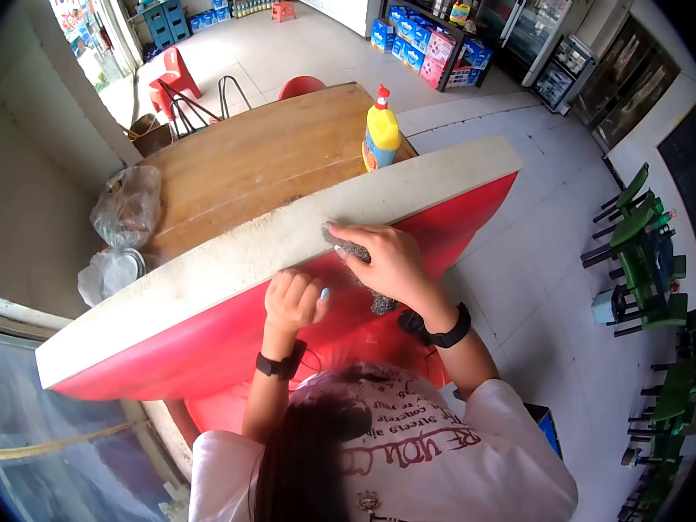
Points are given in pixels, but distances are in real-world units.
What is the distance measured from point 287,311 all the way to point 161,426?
3.041ft

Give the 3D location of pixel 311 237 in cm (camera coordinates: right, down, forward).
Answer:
(-5.1, -3.3, 37.5)

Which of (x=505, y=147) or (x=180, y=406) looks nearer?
(x=505, y=147)

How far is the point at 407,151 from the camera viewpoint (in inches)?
32.54

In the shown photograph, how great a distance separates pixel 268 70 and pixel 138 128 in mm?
1256

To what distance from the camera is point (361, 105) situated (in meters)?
0.853

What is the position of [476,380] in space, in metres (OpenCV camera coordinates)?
(0.190, 0.172, 0.330)

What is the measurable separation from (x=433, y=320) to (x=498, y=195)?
1.091 feet

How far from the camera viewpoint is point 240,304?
14.41 inches

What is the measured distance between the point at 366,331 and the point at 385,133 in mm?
687

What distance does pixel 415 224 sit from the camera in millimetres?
413

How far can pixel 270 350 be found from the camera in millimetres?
369

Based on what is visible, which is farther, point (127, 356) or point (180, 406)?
point (180, 406)

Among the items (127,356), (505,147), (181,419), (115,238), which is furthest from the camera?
(181,419)

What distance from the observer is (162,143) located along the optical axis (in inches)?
55.41

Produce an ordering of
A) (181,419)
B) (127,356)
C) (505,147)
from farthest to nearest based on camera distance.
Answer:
(181,419) → (505,147) → (127,356)

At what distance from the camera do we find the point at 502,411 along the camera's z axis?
25.9cm

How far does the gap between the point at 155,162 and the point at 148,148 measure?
100.5 cm

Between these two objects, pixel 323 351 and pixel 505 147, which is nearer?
pixel 505 147

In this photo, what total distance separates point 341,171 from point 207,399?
37.39 inches

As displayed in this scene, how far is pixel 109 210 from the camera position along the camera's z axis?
560mm

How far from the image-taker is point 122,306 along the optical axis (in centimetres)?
30.9

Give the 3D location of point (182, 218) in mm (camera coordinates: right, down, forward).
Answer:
(-496, -131, 686)
